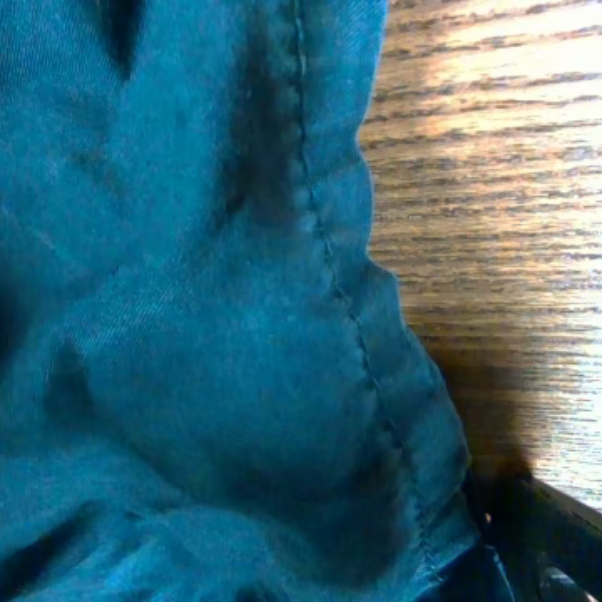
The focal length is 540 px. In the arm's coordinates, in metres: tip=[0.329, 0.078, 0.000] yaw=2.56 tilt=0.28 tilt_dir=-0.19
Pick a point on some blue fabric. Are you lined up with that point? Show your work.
Blue fabric: at (57, 298)
Going straight down, the gripper lands at: (251, 483)
Gap right in the image ≈ -0.035 m
Gap up in the image ≈ 0.031 m
Image right, in the arm's axes = (cos(yaw), sin(yaw)) = (cos(2.56), sin(2.56)) = (-0.836, 0.549)
Image up, in the arm's axes = (-sin(yaw), cos(yaw)) = (-0.549, -0.836)
Move = gap right · image right + gap up · image up = -0.035 · (-0.836, 0.549) + 0.031 · (-0.549, -0.836) = (0.012, -0.045) m
Target = tip + move = (0.329, 0.078) + (0.012, -0.045) = (0.341, 0.033) m
Distance to move = √(0.012² + (-0.045)²) = 0.047 m
Lined up (within 0.02 m)? 0.047 ≥ 0.02, so no
